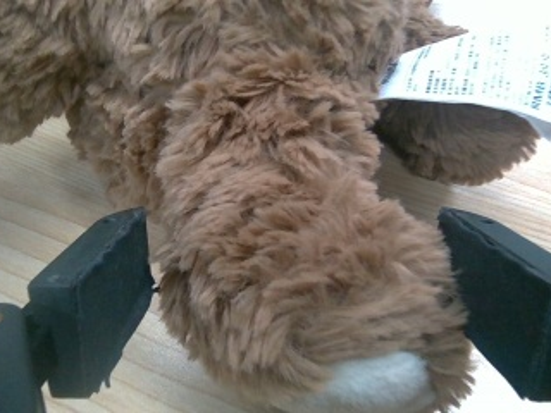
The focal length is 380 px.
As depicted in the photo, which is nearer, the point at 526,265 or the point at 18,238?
the point at 526,265

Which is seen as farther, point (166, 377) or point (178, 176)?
point (166, 377)

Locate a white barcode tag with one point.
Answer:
(498, 73)

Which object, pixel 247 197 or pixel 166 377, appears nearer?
pixel 247 197

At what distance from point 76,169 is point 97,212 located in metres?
0.034

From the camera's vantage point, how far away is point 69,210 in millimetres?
171

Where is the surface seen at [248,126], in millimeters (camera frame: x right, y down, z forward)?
(-7, -19, 90)

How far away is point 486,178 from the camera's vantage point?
0.509 feet

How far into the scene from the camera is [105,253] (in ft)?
0.233

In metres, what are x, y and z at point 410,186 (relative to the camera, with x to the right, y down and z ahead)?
(0.062, -0.009, 0.176)

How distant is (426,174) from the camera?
0.562ft

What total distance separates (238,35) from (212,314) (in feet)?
0.229

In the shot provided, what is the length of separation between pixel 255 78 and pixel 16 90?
89 millimetres

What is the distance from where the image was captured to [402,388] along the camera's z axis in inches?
2.79

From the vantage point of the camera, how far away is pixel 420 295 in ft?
0.246

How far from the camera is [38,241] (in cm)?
16.1

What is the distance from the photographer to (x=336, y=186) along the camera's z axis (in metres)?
0.080
